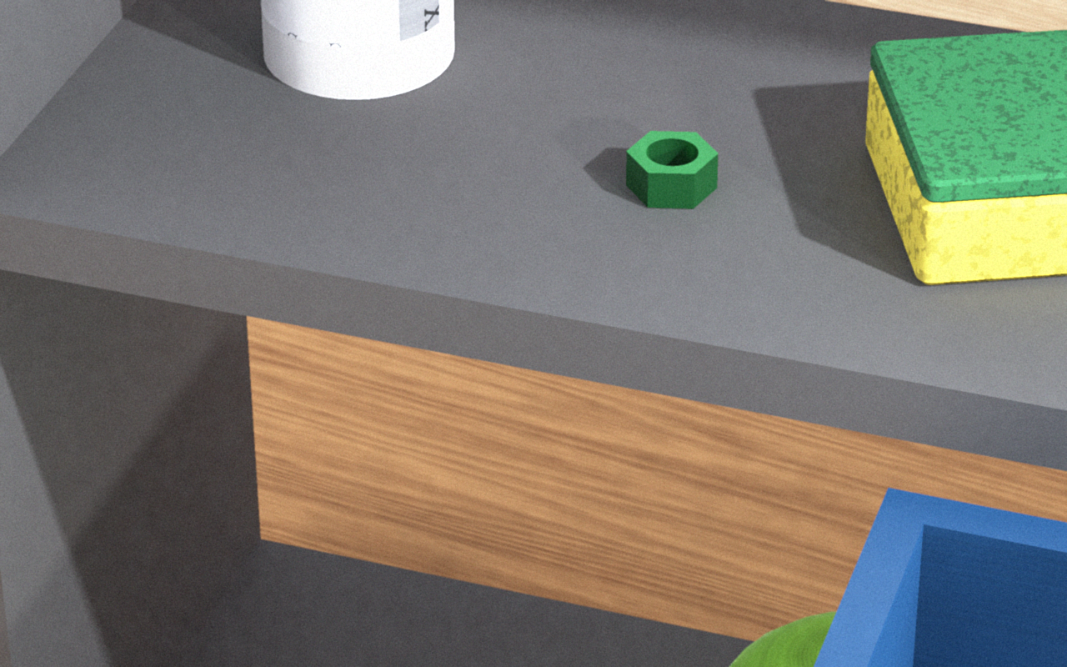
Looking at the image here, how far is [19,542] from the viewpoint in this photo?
0.903m

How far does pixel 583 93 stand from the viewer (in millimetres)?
872

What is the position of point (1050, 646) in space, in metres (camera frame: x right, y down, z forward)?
(0.115, 0.070, 0.766)

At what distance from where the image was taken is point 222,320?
1.018 metres

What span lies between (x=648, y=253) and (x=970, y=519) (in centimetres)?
10.6

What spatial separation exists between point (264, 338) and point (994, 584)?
1.600 feet

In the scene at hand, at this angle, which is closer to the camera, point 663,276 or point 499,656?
point 663,276

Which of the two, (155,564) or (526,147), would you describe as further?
(155,564)

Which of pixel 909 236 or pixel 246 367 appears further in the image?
pixel 246 367

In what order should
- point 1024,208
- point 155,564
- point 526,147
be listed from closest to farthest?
point 1024,208
point 526,147
point 155,564

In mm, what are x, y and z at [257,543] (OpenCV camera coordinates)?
(-87, 66, 1083)

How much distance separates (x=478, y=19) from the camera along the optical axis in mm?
904

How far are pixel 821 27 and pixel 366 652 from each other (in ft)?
0.846

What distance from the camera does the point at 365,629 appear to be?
1.048 meters

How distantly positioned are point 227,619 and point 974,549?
1.158ft

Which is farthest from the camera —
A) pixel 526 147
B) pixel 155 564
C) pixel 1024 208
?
pixel 155 564

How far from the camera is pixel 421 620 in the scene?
3.449 feet

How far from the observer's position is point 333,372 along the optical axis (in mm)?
1188

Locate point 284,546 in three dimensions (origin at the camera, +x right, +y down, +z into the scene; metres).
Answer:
(-0.078, 0.067, 1.082)

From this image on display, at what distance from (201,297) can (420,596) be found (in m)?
0.259

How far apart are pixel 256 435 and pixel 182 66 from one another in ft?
0.958

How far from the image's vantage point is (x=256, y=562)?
107.5cm

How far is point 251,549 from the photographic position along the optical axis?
107.9 centimetres
